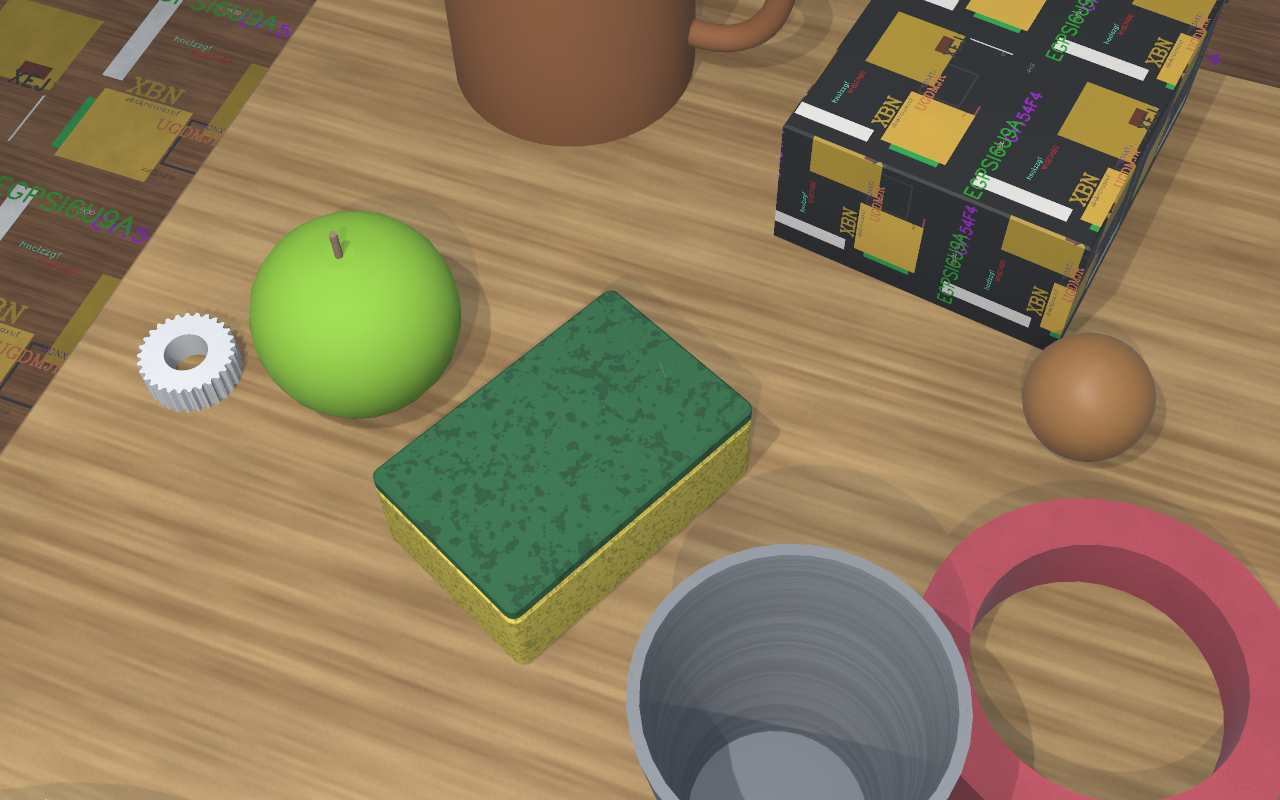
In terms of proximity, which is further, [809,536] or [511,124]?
[511,124]

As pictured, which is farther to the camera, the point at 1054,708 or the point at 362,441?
the point at 362,441

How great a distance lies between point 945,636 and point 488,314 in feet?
0.725

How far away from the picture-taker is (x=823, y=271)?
0.538 m

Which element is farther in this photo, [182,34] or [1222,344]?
[182,34]

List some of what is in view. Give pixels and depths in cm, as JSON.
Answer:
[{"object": "sponge", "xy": [565, 473], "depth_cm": 45.3}]

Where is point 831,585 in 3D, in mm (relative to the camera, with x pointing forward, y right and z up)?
(387, 47, -46)

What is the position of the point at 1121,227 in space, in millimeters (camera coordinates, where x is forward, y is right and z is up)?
(546, 167, 60)

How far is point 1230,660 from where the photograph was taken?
0.443 metres

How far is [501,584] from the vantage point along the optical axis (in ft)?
1.423

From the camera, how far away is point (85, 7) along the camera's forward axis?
160.4cm

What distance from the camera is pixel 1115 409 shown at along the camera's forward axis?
0.466m

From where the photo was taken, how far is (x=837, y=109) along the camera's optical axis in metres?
0.502

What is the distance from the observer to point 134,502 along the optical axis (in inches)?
19.44

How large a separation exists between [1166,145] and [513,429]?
26.9 cm

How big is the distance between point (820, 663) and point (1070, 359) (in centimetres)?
12.9

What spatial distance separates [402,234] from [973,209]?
6.90 inches

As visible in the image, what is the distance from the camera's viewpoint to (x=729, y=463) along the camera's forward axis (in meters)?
0.477
